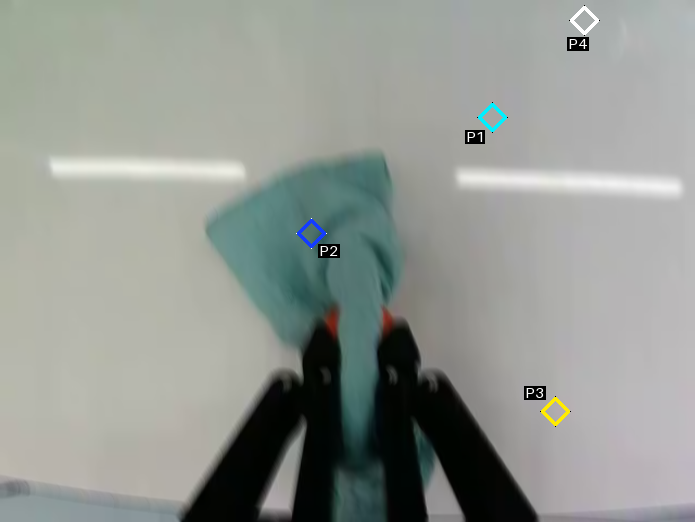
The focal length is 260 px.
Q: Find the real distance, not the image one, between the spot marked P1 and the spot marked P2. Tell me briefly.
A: Roughly 0.182m.
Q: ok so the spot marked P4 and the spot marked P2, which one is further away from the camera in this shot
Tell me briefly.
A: It's the spot marked P4.
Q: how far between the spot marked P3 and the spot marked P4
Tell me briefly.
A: 0.337m or so.
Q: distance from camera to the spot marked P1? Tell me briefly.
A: It's 0.214m away.
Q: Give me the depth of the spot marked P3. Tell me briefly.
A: Roughly 0.200m from the viewpoint.
